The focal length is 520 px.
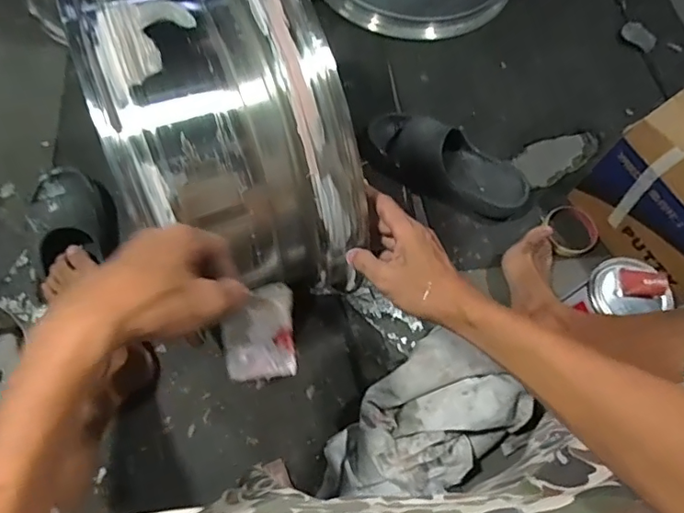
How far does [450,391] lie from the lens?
674 millimetres

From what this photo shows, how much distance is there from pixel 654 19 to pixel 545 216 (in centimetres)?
53.9

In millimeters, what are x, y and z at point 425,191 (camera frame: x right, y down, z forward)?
(134, -106, 861)

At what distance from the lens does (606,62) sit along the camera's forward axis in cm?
102.8

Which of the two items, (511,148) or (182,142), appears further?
(511,148)

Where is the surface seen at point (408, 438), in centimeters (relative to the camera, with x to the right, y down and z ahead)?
(8.3, 23.2, 66.7)

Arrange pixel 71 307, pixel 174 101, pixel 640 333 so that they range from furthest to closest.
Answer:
pixel 640 333 > pixel 174 101 > pixel 71 307

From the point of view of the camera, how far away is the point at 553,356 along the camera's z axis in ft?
1.261

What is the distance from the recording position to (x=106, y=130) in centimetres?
39.8

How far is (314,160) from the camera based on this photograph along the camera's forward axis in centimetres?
46.9

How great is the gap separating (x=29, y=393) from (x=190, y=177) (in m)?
0.242

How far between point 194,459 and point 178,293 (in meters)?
0.484

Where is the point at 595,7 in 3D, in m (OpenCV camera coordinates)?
(0.484, -0.478, 1.038)

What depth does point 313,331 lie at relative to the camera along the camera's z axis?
765 mm

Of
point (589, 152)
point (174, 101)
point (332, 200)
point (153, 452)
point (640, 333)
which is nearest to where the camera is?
point (174, 101)

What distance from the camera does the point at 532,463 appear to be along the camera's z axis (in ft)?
1.441

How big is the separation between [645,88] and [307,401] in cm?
84.4

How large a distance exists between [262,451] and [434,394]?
0.812 feet

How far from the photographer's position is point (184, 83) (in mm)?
436

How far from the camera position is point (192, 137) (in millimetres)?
436

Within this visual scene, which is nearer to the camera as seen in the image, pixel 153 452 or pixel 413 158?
pixel 153 452

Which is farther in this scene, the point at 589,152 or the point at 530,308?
the point at 589,152

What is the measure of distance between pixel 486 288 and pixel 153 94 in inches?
23.08
